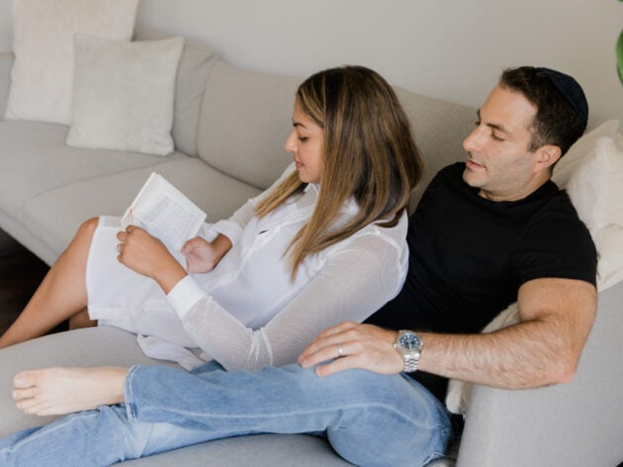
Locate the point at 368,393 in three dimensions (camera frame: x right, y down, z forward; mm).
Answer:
(99, 281, 1323)

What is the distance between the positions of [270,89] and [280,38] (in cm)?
37

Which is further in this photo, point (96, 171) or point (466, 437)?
point (96, 171)

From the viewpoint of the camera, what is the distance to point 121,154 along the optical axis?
2837 mm

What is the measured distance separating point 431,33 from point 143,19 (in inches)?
66.6

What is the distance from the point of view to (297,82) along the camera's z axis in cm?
248

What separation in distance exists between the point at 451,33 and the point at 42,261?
1736 millimetres

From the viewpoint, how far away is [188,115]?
2.87 meters

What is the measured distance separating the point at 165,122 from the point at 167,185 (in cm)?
112

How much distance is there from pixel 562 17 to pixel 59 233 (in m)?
1.57

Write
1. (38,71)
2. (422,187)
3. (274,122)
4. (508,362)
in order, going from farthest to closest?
1. (38,71)
2. (274,122)
3. (422,187)
4. (508,362)

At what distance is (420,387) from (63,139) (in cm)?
199

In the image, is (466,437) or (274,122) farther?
(274,122)

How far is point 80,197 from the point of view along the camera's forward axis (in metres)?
2.45

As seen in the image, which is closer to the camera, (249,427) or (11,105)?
(249,427)

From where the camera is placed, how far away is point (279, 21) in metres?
2.81

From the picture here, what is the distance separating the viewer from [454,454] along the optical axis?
1474mm

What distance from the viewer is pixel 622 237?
1.43 meters

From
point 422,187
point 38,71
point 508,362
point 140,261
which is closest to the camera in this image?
point 508,362

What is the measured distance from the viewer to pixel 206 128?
2.80 metres

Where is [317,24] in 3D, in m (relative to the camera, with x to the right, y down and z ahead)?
(0.02, -0.73, 2.65)

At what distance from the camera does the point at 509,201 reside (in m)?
1.58

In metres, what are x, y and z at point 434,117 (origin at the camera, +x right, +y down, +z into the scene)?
(0.33, -0.31, 2.00)
